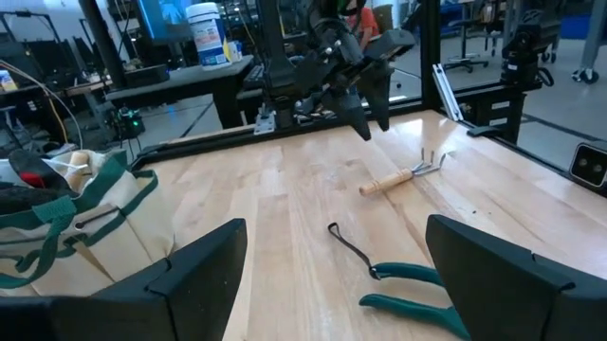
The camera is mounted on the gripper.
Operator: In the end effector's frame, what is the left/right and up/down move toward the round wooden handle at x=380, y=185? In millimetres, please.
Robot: right 97 mm / down 112 mm
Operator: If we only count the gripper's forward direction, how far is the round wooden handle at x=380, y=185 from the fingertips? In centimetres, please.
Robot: 31.5 cm
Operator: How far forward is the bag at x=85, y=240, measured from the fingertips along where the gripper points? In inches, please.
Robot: 5.7 in
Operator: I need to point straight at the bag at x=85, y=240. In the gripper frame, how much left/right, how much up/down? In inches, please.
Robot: left 8.4 in / down 3.8 in
